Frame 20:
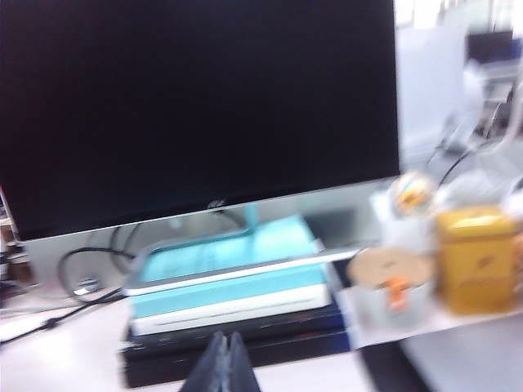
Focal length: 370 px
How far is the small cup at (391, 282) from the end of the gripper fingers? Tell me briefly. 393 mm.
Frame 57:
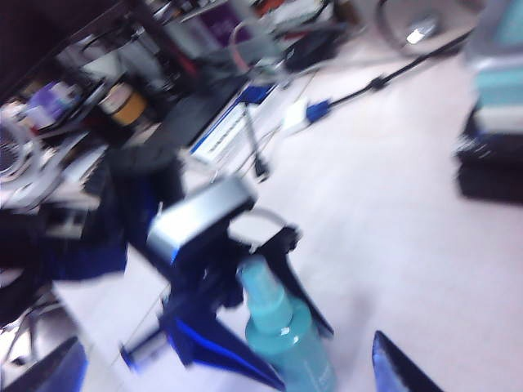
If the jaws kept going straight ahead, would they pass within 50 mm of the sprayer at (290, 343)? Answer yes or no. No
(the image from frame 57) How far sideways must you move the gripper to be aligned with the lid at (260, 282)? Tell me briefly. That's 3 mm right.
